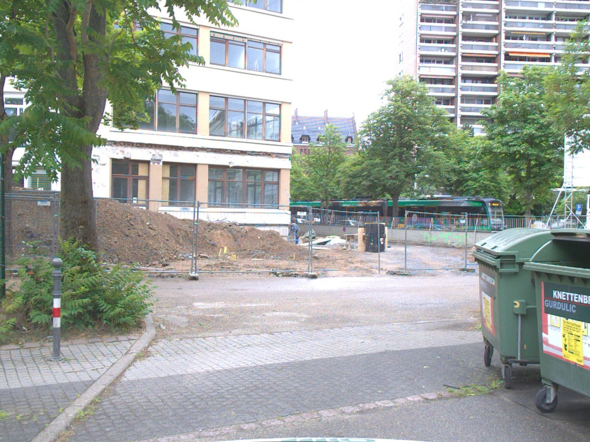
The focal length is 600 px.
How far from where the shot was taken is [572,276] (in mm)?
4640

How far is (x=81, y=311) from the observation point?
24.0 ft

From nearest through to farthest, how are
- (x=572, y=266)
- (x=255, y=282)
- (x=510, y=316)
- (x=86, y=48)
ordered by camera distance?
(x=572, y=266) → (x=510, y=316) → (x=86, y=48) → (x=255, y=282)

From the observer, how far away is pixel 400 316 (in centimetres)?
1011

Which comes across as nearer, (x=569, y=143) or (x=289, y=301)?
(x=289, y=301)

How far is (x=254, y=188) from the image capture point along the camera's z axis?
3859cm

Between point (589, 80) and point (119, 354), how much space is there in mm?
10017

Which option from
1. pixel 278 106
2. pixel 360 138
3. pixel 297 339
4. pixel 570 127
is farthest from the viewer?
pixel 360 138

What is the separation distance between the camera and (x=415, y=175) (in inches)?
1937

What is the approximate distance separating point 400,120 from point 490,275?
4539 centimetres

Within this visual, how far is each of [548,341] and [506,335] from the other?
74 centimetres

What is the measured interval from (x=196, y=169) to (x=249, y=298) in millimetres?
25130

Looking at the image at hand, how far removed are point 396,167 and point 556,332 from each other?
42.4 meters

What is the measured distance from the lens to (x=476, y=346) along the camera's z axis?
7626 mm

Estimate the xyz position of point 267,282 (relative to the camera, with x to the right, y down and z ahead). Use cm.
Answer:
(-73, 153, 1556)

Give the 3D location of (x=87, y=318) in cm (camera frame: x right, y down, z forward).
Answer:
(-259, 116, 745)

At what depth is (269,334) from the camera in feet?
27.2

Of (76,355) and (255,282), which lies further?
(255,282)

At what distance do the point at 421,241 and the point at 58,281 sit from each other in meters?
36.3

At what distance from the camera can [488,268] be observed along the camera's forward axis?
21.1ft

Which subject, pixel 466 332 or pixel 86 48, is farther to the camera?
pixel 466 332

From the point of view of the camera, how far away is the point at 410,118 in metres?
48.4

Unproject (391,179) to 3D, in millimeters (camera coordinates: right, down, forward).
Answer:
(7565, -3101, 46756)
